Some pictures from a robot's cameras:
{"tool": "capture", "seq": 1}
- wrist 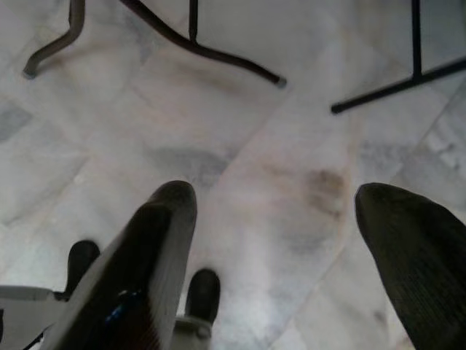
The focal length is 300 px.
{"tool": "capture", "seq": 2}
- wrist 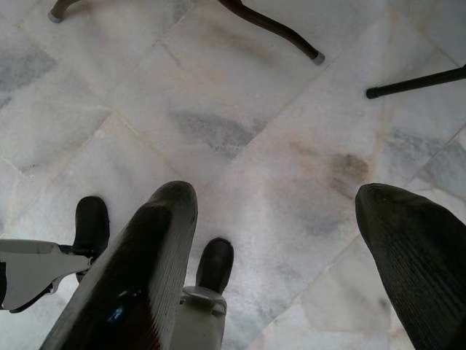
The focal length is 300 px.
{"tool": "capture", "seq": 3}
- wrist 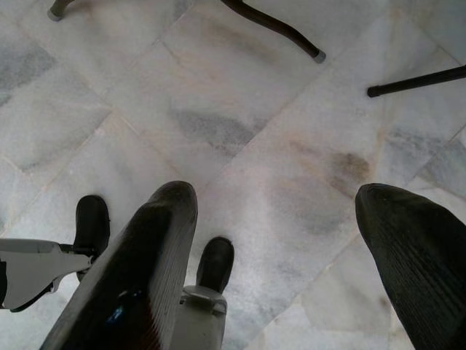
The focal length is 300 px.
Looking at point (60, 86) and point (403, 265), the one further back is point (60, 86).
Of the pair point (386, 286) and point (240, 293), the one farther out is point (240, 293).
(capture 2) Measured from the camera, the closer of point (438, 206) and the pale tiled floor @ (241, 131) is point (438, 206).
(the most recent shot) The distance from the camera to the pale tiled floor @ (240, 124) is 26.3 inches.
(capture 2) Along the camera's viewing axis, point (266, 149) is 26.2 inches out.
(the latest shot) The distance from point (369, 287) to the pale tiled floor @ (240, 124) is 18.1 inches.
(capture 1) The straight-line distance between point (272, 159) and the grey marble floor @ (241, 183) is 3.6 inches.
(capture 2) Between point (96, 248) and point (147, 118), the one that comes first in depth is point (96, 248).
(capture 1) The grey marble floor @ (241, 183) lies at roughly 26.8 inches from the camera.
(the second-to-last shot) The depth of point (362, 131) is 26.2 inches.
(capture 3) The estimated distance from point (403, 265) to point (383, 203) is 0.7 inches.
